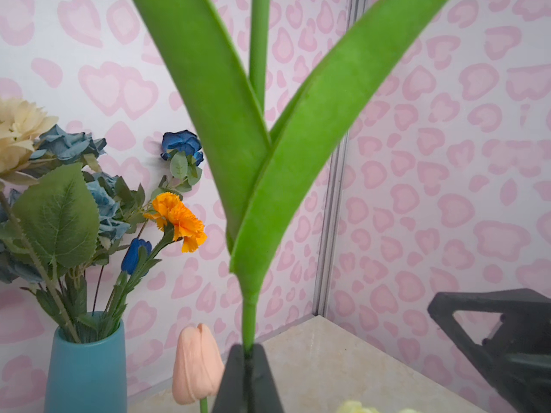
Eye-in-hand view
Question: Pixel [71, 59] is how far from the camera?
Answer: Along the camera's viewing axis, pixel [71, 59] is 37.6 centimetres out.

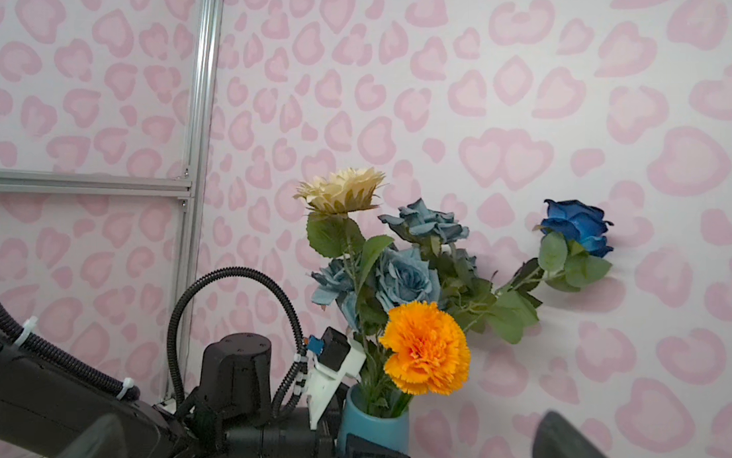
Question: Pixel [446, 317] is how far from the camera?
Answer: Along the camera's viewing axis, pixel [446, 317] is 43.3 centimetres out.

